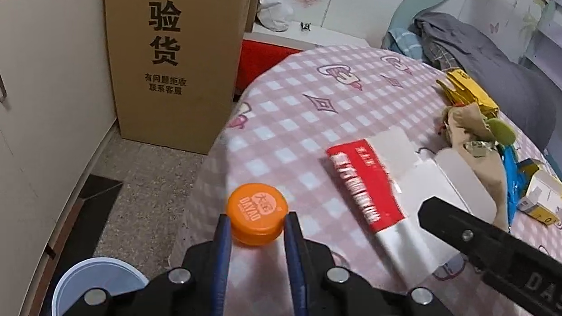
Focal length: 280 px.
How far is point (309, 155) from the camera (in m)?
0.186
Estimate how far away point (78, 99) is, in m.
0.736
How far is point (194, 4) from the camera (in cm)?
70.1
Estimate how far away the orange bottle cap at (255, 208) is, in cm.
12.9
